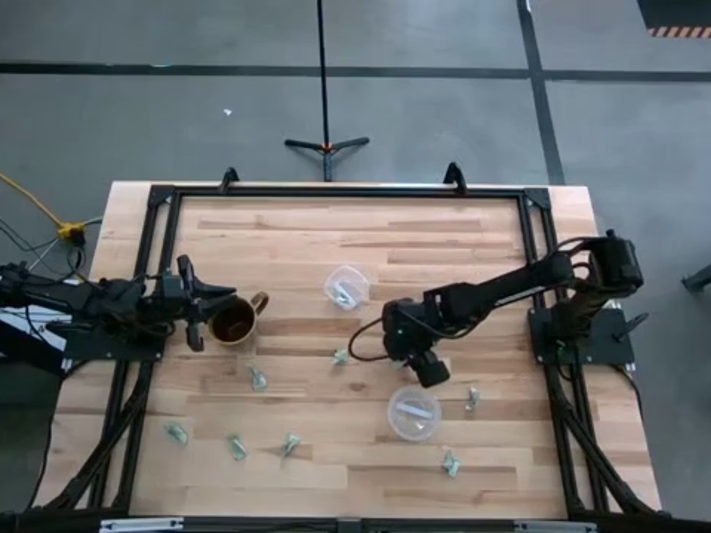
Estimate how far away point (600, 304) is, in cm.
79.6
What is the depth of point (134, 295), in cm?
78.1
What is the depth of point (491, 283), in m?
0.770
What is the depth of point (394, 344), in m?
0.911
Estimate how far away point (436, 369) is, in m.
0.928
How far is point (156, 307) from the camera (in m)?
0.846
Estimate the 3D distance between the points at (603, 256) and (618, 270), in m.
0.029
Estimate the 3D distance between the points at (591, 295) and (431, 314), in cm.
25.5
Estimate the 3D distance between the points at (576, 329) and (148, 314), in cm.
79.4
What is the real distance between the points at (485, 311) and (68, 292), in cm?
74.5
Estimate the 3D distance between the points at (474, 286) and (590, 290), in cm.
17.4
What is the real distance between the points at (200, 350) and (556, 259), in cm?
61.4
